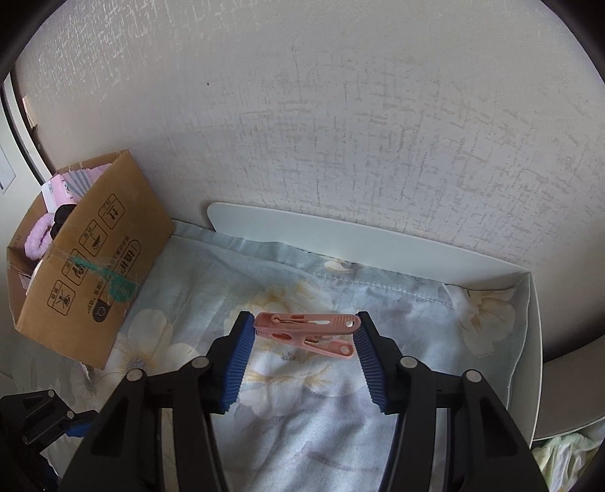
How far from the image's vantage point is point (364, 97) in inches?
4.15

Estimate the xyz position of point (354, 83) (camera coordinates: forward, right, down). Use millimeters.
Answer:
(100, 29, -96)

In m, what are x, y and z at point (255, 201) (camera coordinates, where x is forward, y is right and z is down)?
(0.208, -0.043, -0.052)

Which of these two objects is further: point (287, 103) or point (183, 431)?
point (287, 103)

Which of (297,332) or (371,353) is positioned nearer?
(371,353)

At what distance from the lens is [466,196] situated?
4.93 inches

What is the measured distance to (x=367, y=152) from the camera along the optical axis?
13.5cm

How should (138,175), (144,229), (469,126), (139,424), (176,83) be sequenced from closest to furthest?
(139,424) < (469,126) < (176,83) < (138,175) < (144,229)

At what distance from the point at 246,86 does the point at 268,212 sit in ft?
0.336

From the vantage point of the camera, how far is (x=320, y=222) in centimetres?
18.1

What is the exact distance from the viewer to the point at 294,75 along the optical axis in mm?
106

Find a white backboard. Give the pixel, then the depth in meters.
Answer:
(340, 238), 0.187 meters

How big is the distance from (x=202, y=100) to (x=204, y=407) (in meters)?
0.190

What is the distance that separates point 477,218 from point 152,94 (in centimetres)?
28.5

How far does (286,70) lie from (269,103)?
0.028 metres

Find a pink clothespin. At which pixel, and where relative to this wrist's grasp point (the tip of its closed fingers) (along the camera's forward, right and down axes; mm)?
(308, 330), offset (-20, 2, -1)

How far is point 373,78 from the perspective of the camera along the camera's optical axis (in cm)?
9.4

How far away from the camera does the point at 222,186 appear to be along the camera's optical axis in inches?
8.23

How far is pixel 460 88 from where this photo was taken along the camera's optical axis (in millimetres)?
75

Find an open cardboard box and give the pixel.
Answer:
(91,273)
